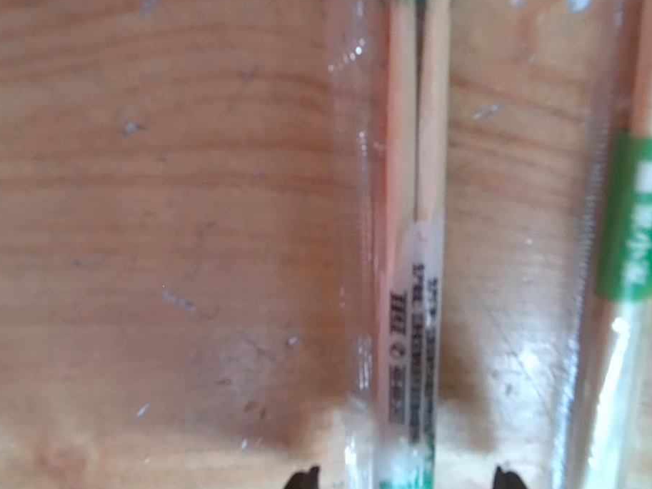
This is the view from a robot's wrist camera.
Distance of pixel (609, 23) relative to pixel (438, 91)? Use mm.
30 mm.

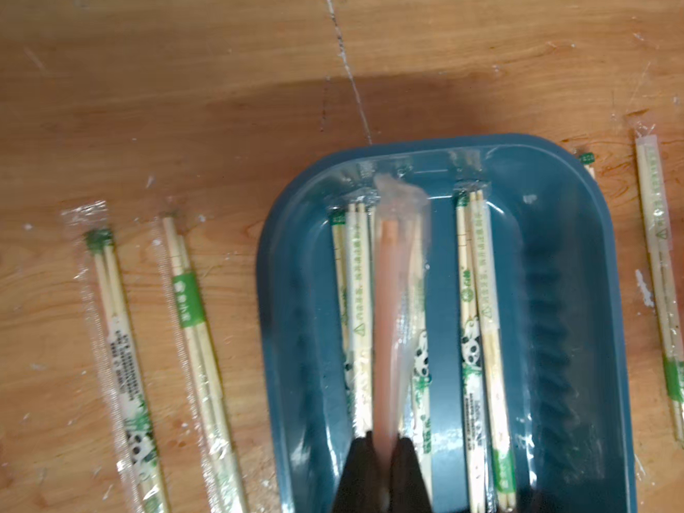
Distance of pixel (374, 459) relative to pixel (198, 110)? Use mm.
194 mm.

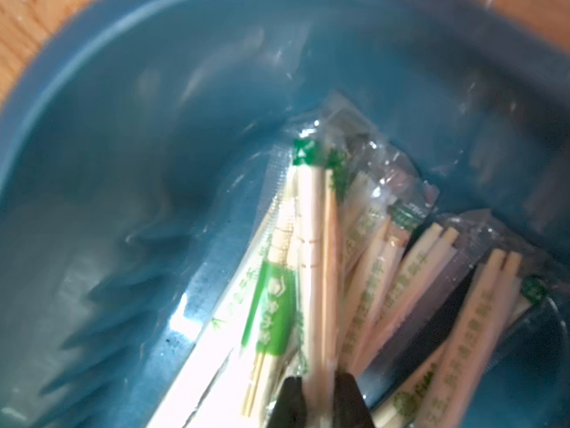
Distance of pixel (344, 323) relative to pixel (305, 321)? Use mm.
19 mm.

